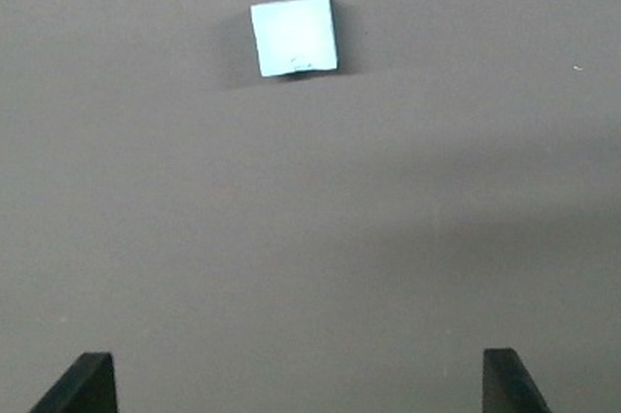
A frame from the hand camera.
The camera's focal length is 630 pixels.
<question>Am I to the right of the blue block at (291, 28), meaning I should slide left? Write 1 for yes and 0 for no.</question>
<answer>1</answer>
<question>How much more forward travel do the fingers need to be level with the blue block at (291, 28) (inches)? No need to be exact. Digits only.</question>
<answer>14</answer>
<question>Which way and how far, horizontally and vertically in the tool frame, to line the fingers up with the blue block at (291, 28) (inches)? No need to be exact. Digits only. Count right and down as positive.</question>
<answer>-1, -5</answer>
